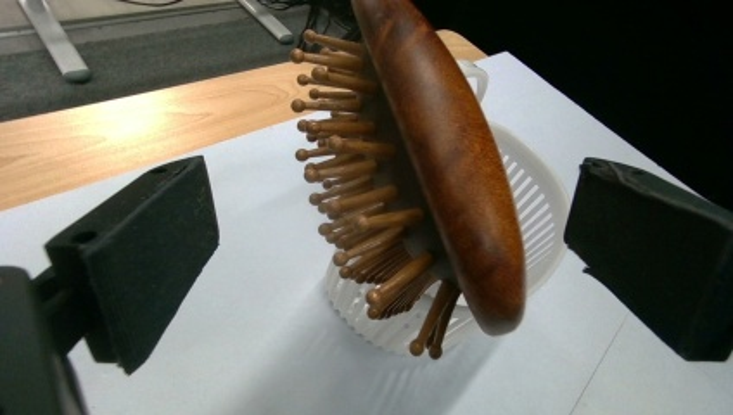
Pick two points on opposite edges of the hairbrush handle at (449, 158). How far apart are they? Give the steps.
Actual size ≈ 1.4 cm
Edge pixels: (417, 171), (493, 141)
Apparent size = √((493 − 417)² + (171 − 141)²) = 82 px
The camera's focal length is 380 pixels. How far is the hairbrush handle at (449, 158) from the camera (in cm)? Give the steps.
Distance from the camera = focal length × actual size ÷ apparent size = 380 × 1.4 ÷ 82 = 6.5 cm
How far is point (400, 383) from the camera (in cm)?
22.0
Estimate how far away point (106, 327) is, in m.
0.058
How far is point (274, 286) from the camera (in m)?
0.235
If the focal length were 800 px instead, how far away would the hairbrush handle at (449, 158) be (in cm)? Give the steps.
Distance from the camera = focal length × actual size ÷ apparent size = 800 × 1.4 ÷ 82 = 13.7 cm
